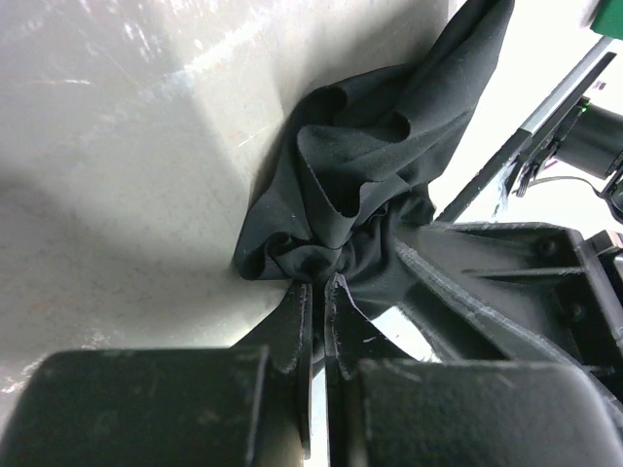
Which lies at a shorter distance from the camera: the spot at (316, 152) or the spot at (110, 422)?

The spot at (110, 422).

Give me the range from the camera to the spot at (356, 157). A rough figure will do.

114 mm.

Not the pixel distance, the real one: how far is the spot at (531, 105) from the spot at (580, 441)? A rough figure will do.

315 mm.

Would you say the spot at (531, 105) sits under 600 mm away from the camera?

Yes.

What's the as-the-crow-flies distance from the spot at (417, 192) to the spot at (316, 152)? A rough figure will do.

71 mm.

